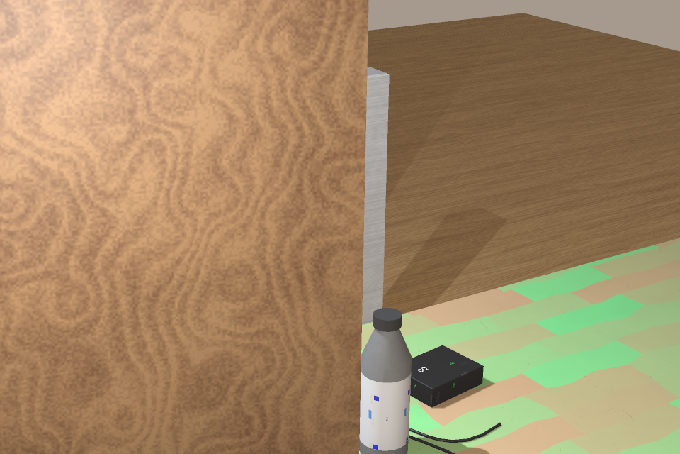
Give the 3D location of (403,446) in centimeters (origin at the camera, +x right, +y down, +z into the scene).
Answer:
(6.8, 23.6, 115.3)

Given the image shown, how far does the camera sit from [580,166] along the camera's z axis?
13.297ft

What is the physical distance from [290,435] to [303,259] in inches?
5.63

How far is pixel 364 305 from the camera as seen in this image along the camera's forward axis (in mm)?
2527

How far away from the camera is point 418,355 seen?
51.92 inches

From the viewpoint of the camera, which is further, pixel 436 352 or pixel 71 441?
pixel 436 352

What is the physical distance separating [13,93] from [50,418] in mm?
227

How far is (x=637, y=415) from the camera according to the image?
124.5 cm

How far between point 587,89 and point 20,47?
475.6 centimetres

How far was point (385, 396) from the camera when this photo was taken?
3.674 ft

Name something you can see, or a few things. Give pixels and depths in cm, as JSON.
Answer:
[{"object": "bottle", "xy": [385, 387], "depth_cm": 111.6}]

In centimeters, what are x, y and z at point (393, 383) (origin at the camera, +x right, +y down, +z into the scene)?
(5.6, 16.2, 111.5)

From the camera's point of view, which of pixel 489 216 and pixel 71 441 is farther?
pixel 489 216

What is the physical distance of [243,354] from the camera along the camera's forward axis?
0.766 meters

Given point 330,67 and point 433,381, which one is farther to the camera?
point 433,381

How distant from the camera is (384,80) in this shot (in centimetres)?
235.0

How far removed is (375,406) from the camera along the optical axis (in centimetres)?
112.7

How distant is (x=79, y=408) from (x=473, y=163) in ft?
11.229
